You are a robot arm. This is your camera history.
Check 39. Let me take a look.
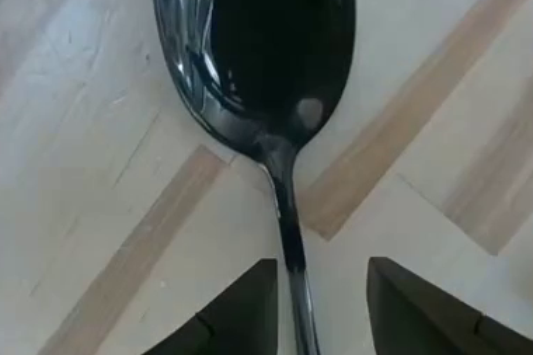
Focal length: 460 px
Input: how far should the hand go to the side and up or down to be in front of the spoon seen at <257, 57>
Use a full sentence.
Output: The sideways and vertical offset from the gripper's axis to the spoon seen at <257, 57> is 17 mm left and 51 mm up.
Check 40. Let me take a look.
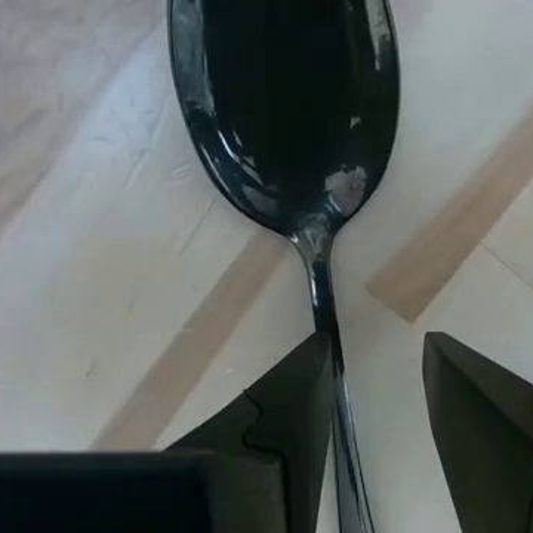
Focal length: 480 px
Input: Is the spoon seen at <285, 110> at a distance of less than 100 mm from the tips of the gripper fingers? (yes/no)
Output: Yes
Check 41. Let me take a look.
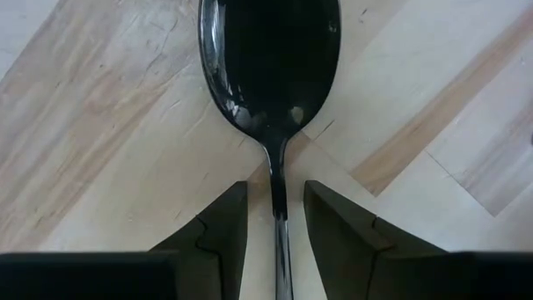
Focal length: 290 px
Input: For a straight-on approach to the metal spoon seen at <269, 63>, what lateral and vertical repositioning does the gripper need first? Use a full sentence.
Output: To face the metal spoon seen at <269, 63> head-on, the hand should translate 5 mm left and 49 mm up.
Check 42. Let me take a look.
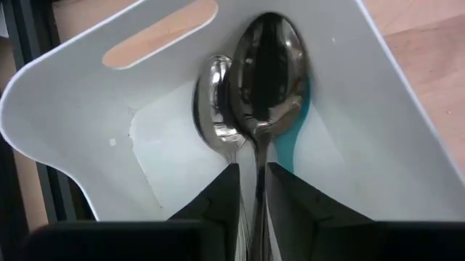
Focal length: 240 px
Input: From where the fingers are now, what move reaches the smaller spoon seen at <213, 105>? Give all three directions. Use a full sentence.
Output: The hand-frame displacement from the fingertips to the smaller spoon seen at <213, 105> is 22 mm left, 24 mm up and 34 mm forward.
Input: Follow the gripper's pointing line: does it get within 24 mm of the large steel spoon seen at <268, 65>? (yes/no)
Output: No
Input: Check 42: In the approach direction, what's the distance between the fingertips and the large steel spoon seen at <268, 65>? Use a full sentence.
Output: Depth-wise, along the approach, the large steel spoon seen at <268, 65> lies in front of the fingers by 35 mm.
